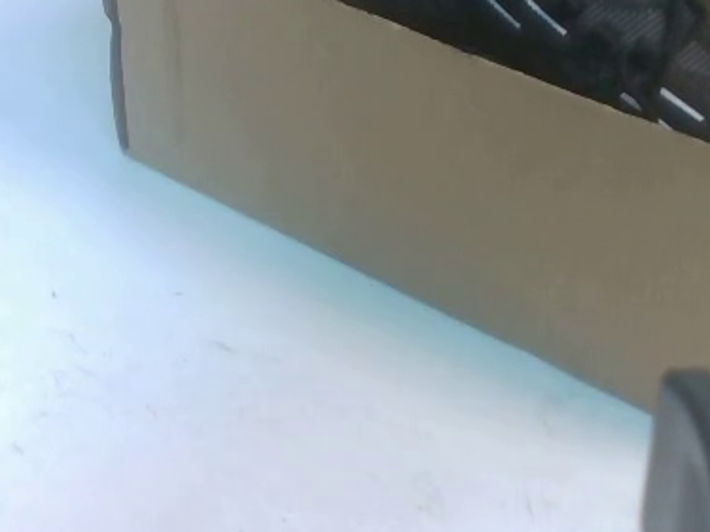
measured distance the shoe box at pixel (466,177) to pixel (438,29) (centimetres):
14.7
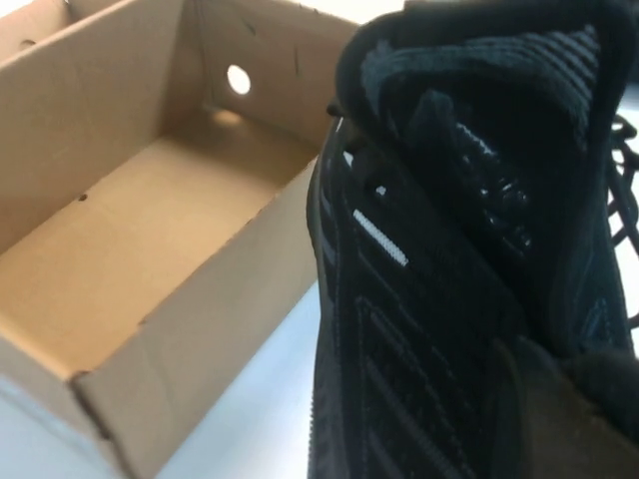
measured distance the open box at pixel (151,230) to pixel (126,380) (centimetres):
21.7
